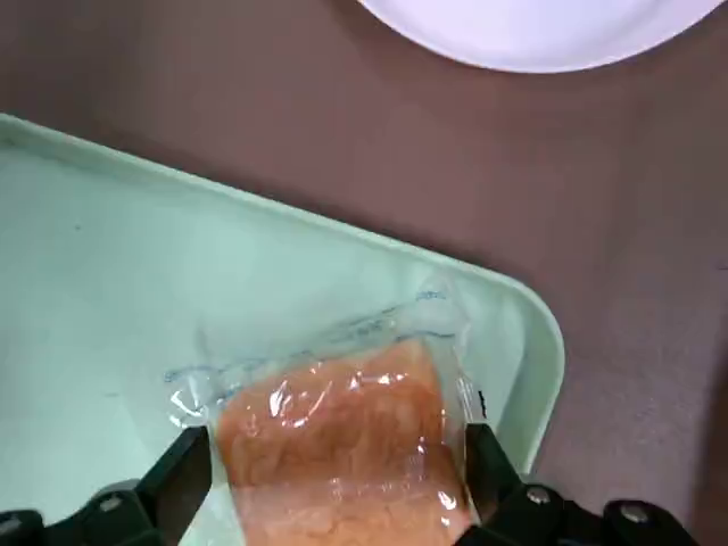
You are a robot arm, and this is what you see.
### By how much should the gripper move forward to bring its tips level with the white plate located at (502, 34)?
0.028m

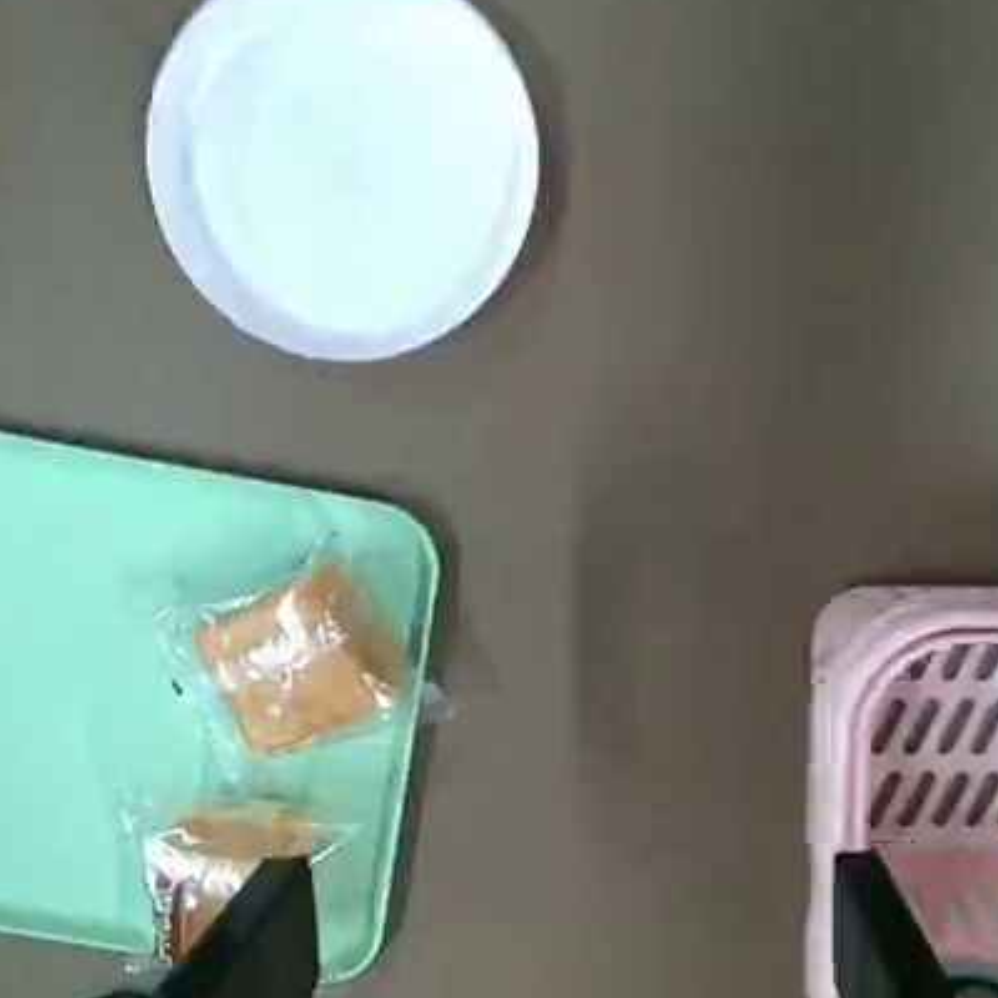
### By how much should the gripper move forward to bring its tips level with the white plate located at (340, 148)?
0.334m

